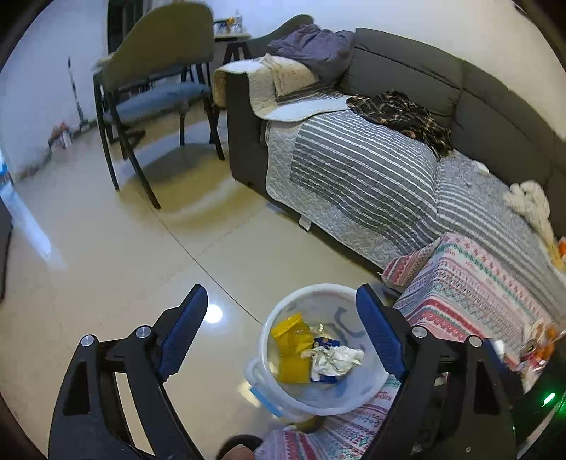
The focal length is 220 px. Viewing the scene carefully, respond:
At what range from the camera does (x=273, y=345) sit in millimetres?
339

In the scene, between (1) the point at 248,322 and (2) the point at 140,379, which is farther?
(1) the point at 248,322

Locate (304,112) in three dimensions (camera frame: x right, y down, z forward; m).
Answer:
(0.063, -0.354, 0.581)

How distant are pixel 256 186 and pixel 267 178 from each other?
0.13 metres

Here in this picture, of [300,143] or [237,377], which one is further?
[300,143]

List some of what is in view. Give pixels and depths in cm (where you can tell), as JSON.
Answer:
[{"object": "yellow wrapper", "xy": [290, 349], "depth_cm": 34.1}, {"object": "blue packet", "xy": [325, 343]}, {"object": "patterned tablecloth", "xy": [478, 283]}, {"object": "crumpled silver wrapper", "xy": [334, 359], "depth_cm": 31.8}, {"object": "white bin", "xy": [269, 329], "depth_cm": 25.7}, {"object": "grey sofa", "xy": [411, 75], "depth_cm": 63.1}]

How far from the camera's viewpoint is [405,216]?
1.562 ft

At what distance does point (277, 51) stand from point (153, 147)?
1041mm

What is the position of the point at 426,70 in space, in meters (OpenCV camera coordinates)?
(0.618, -0.690, 0.589)

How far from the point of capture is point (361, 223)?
1.905ft

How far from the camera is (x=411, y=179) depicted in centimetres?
44.2

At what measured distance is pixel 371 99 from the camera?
0.68 m

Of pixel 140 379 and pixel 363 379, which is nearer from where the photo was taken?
pixel 140 379

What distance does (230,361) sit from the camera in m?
0.49

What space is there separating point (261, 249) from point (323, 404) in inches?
21.36

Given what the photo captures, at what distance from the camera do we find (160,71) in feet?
1.72

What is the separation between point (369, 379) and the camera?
0.24m

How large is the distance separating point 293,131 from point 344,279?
47.5cm
